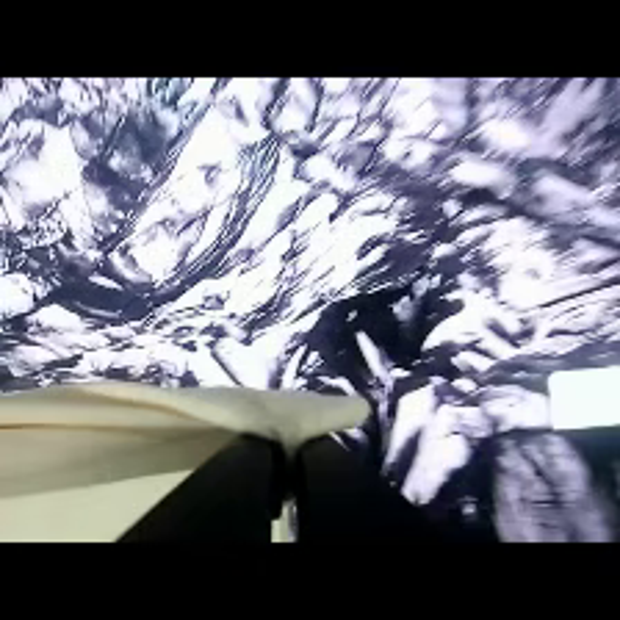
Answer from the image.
Comparing pixel (267,480) with pixel (106,156), the object at greater depth is pixel (106,156).
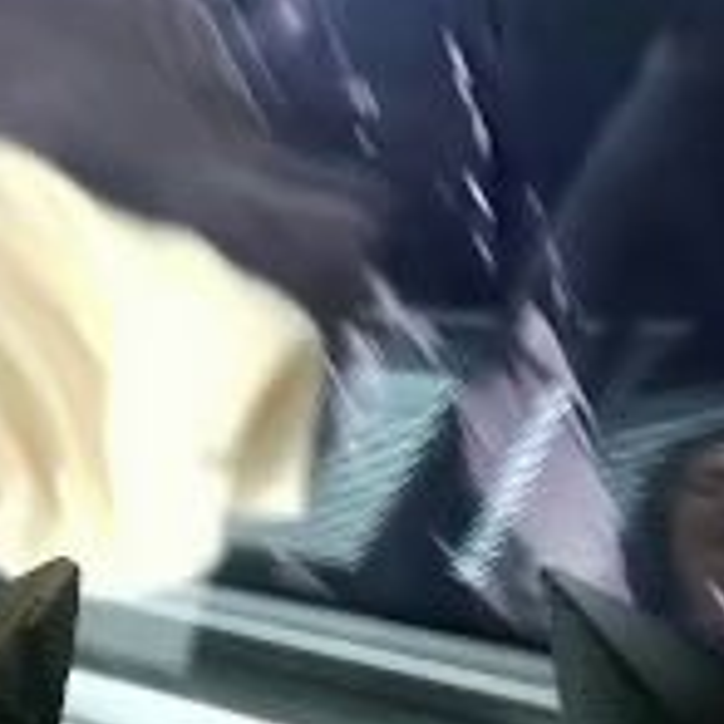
Comparing pixel (17,214) with pixel (347,623), the object at greater depth is pixel (347,623).
